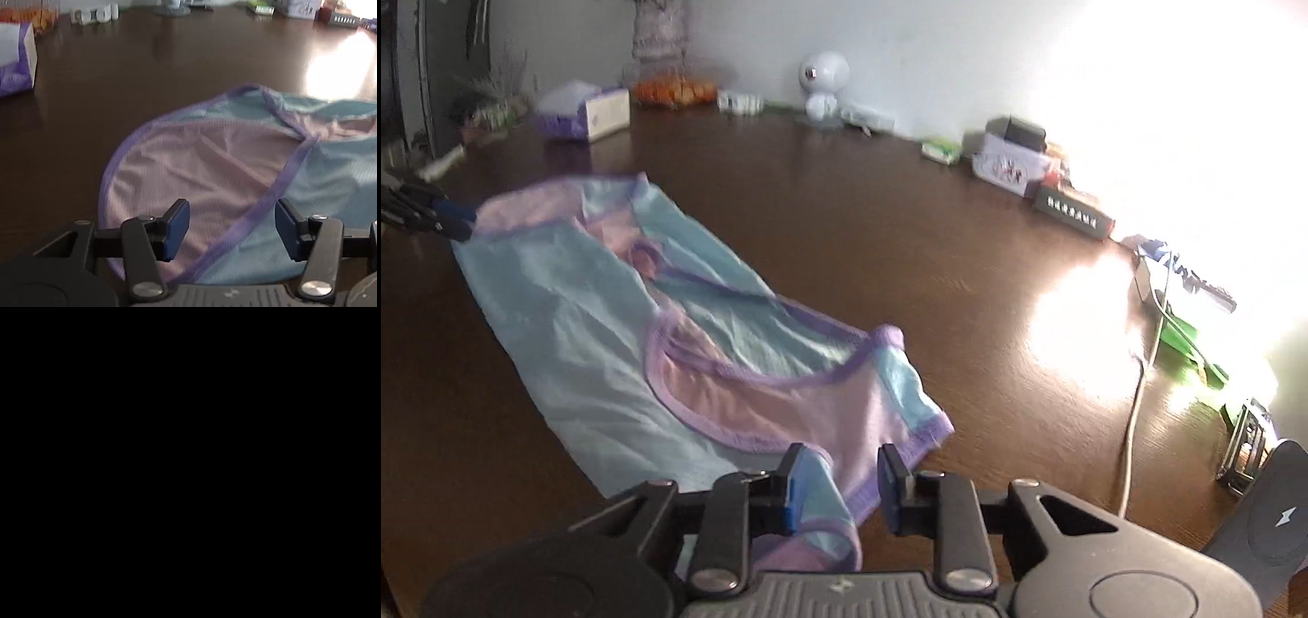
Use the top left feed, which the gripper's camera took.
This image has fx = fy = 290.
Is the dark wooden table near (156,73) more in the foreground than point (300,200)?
no

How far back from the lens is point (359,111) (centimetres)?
30.7

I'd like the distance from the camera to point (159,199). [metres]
0.217

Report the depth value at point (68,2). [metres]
0.589

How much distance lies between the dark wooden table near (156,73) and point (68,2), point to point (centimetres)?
42.5

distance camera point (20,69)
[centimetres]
30.3

